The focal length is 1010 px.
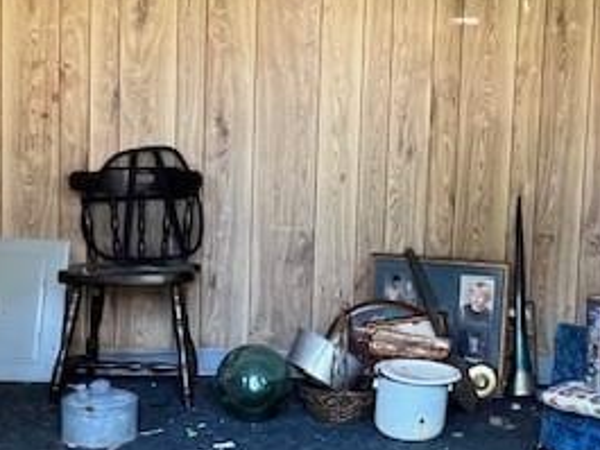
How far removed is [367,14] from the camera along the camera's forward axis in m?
3.91

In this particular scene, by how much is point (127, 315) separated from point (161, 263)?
0.41 metres

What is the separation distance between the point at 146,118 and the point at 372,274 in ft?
3.56

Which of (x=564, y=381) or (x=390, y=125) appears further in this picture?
(x=390, y=125)

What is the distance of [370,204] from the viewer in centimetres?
402

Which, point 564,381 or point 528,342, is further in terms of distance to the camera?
point 528,342

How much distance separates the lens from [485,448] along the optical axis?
3292 mm

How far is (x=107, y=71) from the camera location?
3.94 m

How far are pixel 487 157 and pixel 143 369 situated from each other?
157cm

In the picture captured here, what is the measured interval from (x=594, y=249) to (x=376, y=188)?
0.94 m

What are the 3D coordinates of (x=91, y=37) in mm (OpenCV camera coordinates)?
(-798, -726, 3925)

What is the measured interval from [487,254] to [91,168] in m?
1.61

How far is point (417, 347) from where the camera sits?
3.58m

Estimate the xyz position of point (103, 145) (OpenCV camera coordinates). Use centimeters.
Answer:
(-76, -31, 399)

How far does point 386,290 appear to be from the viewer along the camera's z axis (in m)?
3.98

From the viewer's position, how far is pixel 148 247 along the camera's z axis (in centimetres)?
398

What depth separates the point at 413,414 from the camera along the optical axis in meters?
3.32

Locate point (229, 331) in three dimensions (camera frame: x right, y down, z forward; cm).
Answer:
(-28, 43, 409)

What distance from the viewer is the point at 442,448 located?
3289 millimetres

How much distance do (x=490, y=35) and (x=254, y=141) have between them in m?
1.03

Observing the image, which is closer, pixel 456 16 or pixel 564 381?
pixel 564 381
